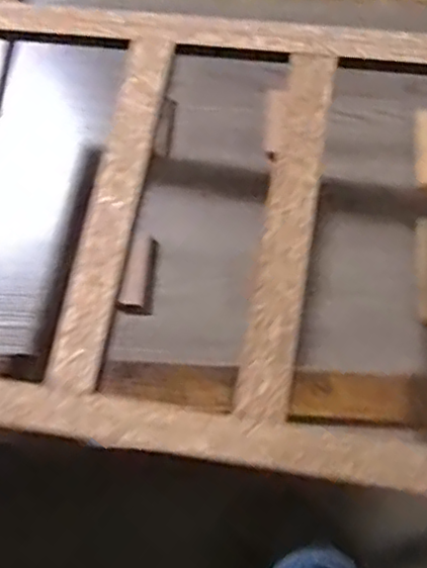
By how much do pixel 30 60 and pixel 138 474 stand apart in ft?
1.84

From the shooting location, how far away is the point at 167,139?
757mm

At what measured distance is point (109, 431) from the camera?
0.52 m

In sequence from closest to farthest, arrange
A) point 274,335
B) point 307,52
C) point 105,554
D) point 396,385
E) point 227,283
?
point 274,335, point 307,52, point 396,385, point 227,283, point 105,554

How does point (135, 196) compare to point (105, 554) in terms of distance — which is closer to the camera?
point (135, 196)

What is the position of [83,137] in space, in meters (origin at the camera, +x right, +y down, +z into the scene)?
(-0.158, -0.181, 0.820)

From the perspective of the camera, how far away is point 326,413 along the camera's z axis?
65.3 cm

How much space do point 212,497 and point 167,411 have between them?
46.9 cm

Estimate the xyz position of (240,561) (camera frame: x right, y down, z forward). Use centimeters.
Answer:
(3.9, 36.6, 92.0)

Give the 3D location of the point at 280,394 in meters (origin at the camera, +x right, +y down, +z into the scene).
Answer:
(0.052, 0.082, 0.502)

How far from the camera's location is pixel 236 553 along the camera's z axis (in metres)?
0.92

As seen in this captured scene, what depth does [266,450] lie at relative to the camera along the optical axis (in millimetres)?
498

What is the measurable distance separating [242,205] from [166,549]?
48.2 cm

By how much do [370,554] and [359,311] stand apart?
2.698 ft

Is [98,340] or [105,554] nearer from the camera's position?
[98,340]

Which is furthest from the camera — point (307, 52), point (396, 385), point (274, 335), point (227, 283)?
point (227, 283)

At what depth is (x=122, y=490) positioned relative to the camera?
3.101ft

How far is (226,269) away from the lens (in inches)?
28.98

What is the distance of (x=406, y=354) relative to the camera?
2.212 feet

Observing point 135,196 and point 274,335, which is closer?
point 274,335

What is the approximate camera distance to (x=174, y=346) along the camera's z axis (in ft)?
2.33

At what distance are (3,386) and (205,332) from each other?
232 millimetres

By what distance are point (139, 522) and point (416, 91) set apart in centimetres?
66.4
